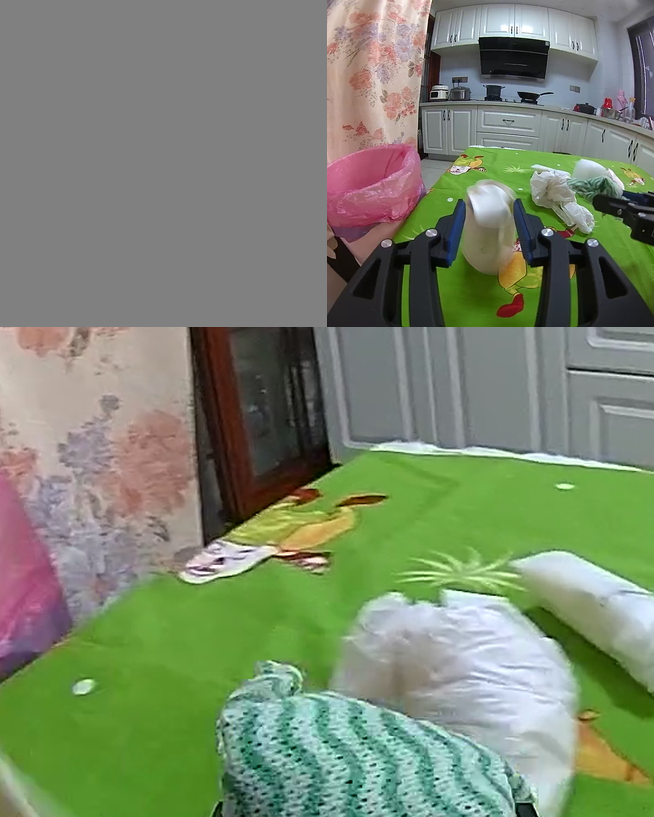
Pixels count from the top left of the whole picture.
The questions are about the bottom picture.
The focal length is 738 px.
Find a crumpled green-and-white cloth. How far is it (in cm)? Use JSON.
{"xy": [367, 811], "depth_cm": 10.3}
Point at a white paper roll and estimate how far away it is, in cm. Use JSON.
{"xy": [613, 598], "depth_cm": 28.1}
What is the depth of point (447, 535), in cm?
42.2
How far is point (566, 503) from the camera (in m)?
0.444
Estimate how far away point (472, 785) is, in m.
0.109
